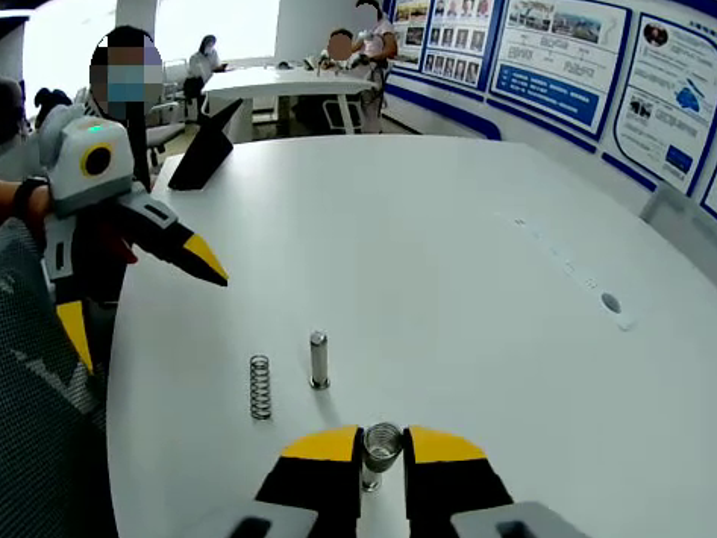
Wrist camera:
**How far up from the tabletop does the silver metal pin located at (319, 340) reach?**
~6 centimeters.

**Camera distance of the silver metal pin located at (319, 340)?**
~20 centimeters.

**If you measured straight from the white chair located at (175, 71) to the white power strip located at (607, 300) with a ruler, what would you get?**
~458 centimeters.

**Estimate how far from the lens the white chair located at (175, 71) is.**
~274 centimeters.

